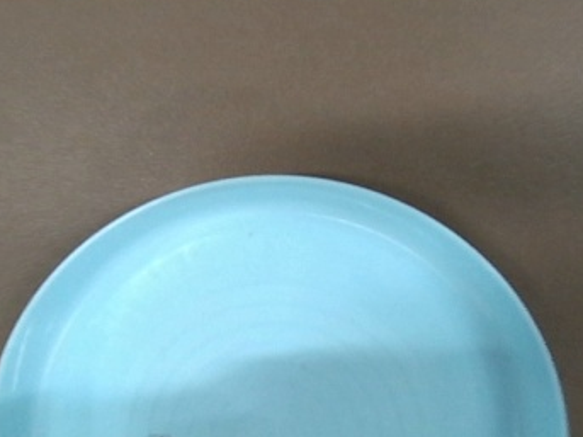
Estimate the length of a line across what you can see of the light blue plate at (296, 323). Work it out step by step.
Real size ≈ 17.4 cm
Edges: (6, 347), (560, 395)
Size in pixels = sqrt((560 - 6)^2 + (395 - 347)^2) = 556 px
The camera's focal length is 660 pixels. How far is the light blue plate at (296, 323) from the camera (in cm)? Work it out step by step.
Distance = focal length * real size / size in pixels = 660 * 17.4 / 556 = 20.7 cm
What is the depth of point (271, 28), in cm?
20.5
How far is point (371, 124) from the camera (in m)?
0.210
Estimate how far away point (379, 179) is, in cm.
21.3
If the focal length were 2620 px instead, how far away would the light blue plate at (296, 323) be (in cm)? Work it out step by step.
Distance = focal length * real size / size in pixels = 2620 * 17.4 / 556 = 82.0 cm
